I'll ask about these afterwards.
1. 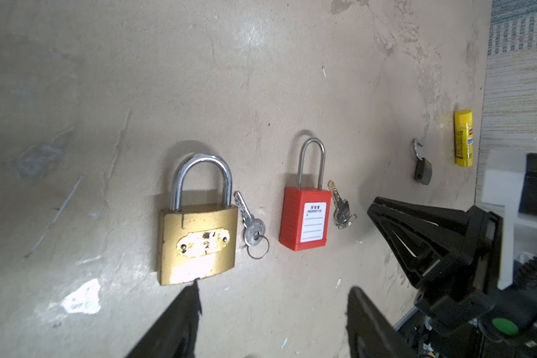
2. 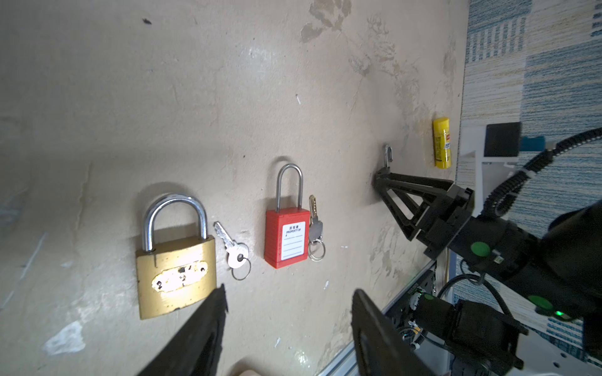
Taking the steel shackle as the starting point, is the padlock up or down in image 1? Down
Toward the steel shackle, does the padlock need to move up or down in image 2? Up
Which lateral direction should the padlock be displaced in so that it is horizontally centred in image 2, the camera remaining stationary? Right
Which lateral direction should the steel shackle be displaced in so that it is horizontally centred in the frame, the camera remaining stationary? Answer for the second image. Right
